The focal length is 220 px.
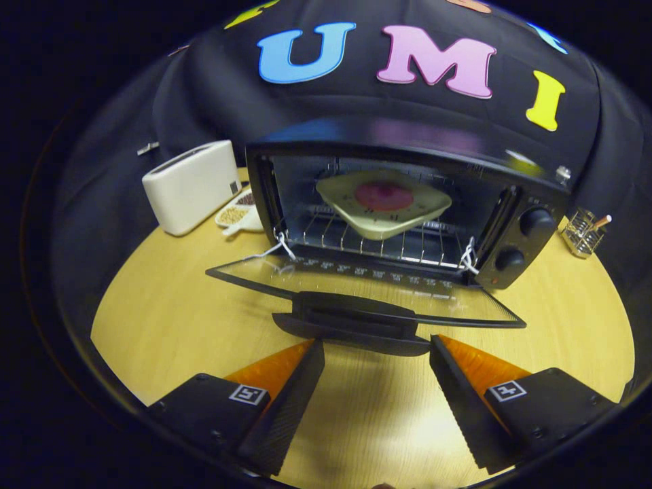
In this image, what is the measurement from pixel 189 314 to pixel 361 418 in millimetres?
277

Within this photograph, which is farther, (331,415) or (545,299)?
(545,299)

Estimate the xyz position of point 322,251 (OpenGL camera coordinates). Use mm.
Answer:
(-4, -11, -300)

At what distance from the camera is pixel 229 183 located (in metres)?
0.488

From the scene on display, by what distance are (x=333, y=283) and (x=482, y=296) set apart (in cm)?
21.3

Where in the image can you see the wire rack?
(375, 244)

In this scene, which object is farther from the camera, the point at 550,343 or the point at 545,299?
the point at 545,299

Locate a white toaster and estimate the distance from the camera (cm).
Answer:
(191, 187), 39.3 cm

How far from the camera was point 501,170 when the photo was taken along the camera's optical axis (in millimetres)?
135

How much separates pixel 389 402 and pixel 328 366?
80mm

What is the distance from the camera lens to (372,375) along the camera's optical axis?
0.193 metres

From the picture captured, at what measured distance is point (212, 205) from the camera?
0.465 meters

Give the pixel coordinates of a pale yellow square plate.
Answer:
(388,216)

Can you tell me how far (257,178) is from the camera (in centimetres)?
22.3

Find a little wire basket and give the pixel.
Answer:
(584, 232)

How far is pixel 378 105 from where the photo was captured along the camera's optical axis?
53.0cm

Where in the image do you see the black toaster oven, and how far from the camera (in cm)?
(524, 204), 14.4 cm

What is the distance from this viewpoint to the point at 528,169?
0.139 m

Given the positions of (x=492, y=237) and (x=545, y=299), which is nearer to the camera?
(x=492, y=237)

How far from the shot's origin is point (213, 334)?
9.65 inches

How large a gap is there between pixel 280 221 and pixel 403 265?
16.9 cm

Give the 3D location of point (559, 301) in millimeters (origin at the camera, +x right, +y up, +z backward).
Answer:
(376, -108, -198)
